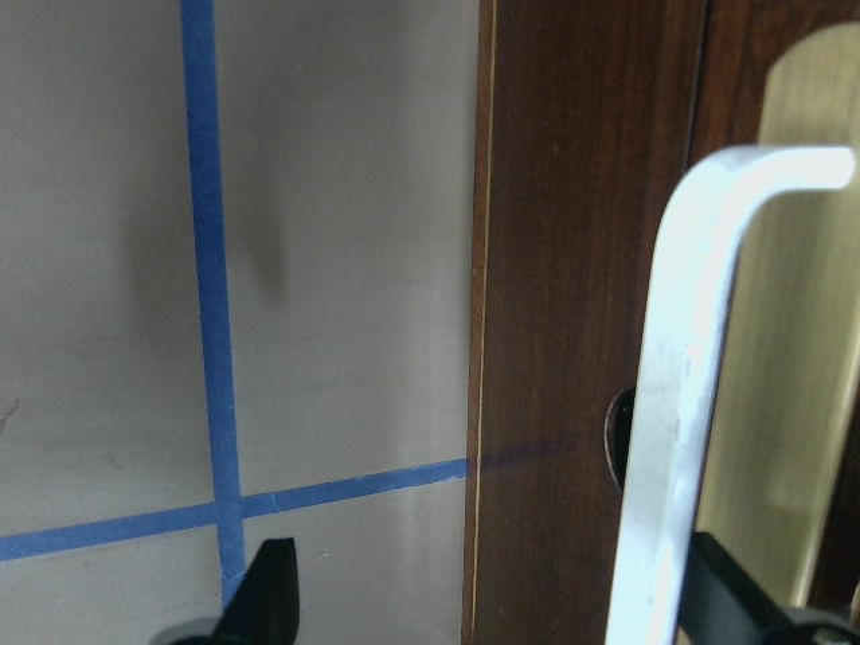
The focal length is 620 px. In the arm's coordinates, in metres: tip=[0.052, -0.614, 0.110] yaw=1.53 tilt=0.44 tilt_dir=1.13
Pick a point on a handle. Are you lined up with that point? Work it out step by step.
Handle: pixel (715, 202)
Spot straight below the gripper: (354, 393)
Gap right in the image ~ 0.022 m
Gap up in the image ~ 0.090 m
Image right, in the arm's axes = (cos(yaw), sin(yaw)) = (cos(1.53), sin(1.53)) = (0.041, 0.999)
Image up, in the arm's axes = (-sin(yaw), cos(yaw)) = (-0.999, 0.041)
Move = gap right * image right + gap up * image up = 0.022 * (0.041, 0.999) + 0.090 * (-0.999, 0.041) = (-0.089, 0.026) m
New position = tip + move = (0.052, -0.614) + (-0.089, 0.026) = (-0.037, -0.588) m
Distance to move = sqrt((-0.089)**2 + 0.026**2) = 0.093 m
Lined up (within 0.02 m)? 0.093 >= 0.02, so no
